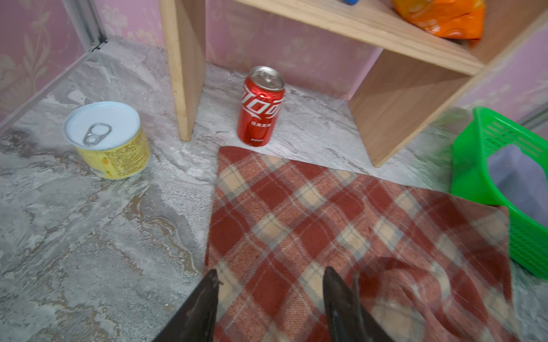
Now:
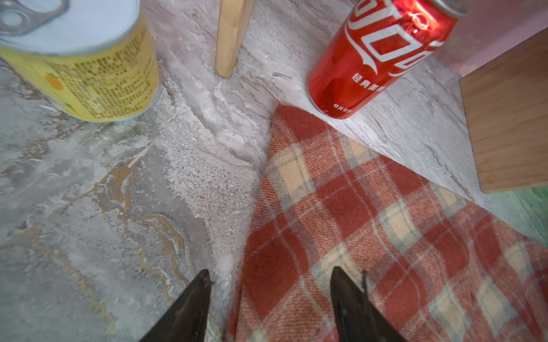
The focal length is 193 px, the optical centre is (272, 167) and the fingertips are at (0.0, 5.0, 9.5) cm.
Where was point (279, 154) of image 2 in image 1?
[222, 172]
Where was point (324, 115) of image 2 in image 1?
[250, 146]
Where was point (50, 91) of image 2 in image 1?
[101, 166]
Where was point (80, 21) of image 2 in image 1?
[116, 133]
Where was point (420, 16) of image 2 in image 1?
[261, 93]
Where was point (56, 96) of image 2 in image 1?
[103, 168]
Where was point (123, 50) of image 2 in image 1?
[135, 140]
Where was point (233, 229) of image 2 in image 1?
[202, 217]
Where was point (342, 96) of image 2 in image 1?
[255, 134]
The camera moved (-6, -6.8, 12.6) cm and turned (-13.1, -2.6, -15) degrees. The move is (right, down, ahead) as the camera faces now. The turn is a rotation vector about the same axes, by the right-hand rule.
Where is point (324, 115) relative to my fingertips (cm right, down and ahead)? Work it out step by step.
Same point in image 1: (250, 146)
Lens distortion: small
With the camera's turn undone = (250, 146) rotated by (13.1, 2.6, 15) degrees = (270, 96)
Shift in x = 270 - 324 = -54 px
Pixels from centre = 270 - 272 = -2 px
Depth = (focal length * move right - pixels from centre * move ahead) / shift = (193 * (-6) - (-2) * 12.6) / (-54) = (-1158 - (-25.2)) / (-54) = -1132.8 / (-54) = 21.0 cm
Right of the camera ≈ 5.7 cm
Down from the camera ≈ -5.3 cm
From the fingertips = (right, down, depth) - fingertips = (5.7, -5.3, 21.0) - (0.0, 5.0, 9.5) = (5.7, -10.3, 11.5) cm
Between the fingers? no
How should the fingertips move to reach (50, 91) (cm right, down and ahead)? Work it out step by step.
Same point in image 1: (101, 166)
Lens distortion: small
With the camera's turn undone = (101, 166) rotated by (13.1, 2.6, 15) degrees = (119, 78)
Shift in x = 119 - 50 = 69 px
Pixels from centre = 119 - 272 = -153 px
Depth = (focal length * move right - pixels from centre * move ahead) / shift = (193 * (-6) - (-153) * 12.6) / 69 = (-1158 - (-1927.8)) / 69 = 769.8 / 69 = 11.2 cm
Right of the camera ≈ -13.0 cm
Down from the camera ≈ -4.2 cm
From the fingertips = (right, down, depth) - fingertips = (-13.0, -4.2, 11.2) - (0.0, 5.0, 9.5) = (-13.0, -9.2, 1.7) cm
Between the fingers? no
